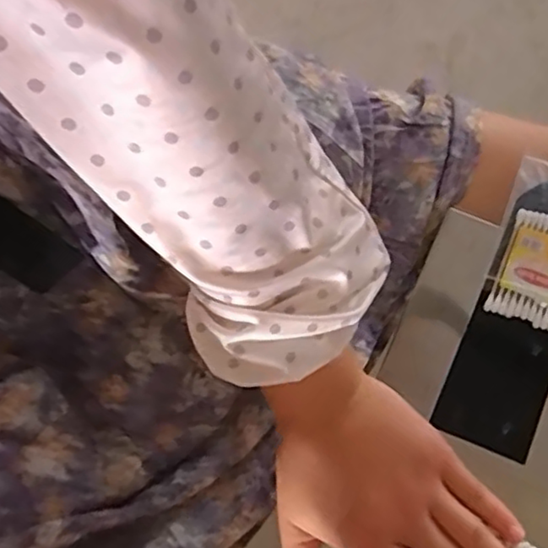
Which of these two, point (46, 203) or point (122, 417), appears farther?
point (122, 417)

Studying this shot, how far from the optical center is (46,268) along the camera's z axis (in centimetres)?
37.9

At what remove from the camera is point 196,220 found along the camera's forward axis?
26.6 centimetres

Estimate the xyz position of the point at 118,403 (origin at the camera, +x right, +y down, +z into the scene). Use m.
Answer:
(-0.094, 0.082, 0.446)

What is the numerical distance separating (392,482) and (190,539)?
0.149 metres

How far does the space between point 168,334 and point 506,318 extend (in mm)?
222

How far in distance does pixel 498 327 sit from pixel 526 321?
0.018 metres

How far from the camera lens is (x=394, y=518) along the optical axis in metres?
0.342

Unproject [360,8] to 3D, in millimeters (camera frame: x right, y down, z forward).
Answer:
(151, -458, 1072)

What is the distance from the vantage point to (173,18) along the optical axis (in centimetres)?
21.6

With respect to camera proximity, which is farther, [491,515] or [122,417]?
[122,417]

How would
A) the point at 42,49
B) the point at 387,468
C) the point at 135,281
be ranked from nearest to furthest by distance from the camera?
1. the point at 42,49
2. the point at 387,468
3. the point at 135,281

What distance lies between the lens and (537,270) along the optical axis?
0.381 metres

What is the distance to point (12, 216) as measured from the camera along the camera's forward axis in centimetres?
37.1

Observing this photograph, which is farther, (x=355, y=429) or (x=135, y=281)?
(x=135, y=281)

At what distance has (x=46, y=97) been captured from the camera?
23.8 cm

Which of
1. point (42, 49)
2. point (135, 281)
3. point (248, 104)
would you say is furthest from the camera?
point (135, 281)

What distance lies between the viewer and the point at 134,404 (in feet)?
1.462

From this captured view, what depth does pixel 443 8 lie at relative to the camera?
3.304 feet

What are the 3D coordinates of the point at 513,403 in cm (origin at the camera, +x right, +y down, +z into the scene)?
(14.4, 7.8, 36.6)

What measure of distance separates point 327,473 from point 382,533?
43 mm

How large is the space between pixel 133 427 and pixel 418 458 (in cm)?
19.0
